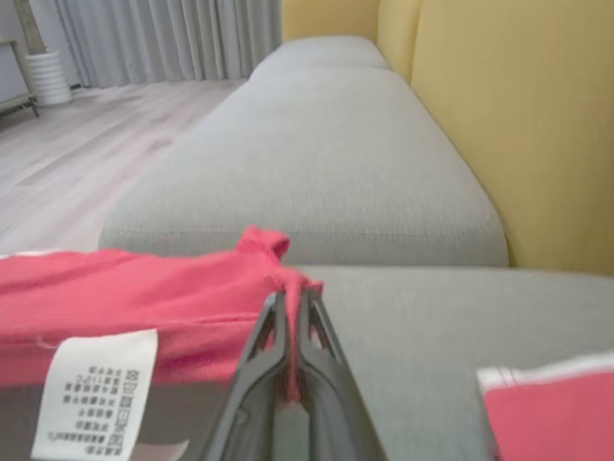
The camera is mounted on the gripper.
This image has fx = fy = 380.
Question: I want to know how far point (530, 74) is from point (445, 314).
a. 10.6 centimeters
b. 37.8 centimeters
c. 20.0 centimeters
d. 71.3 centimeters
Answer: b. 37.8 centimeters

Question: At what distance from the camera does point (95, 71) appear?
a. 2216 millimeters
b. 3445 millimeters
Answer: b. 3445 millimeters

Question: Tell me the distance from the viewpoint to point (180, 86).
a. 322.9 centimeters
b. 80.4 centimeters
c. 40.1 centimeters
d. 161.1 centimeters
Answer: a. 322.9 centimeters

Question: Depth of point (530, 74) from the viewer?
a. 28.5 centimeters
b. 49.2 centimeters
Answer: b. 49.2 centimeters

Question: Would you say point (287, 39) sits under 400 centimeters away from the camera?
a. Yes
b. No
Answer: a. Yes

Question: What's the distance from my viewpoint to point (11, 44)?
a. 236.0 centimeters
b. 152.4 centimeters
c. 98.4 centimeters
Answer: a. 236.0 centimeters

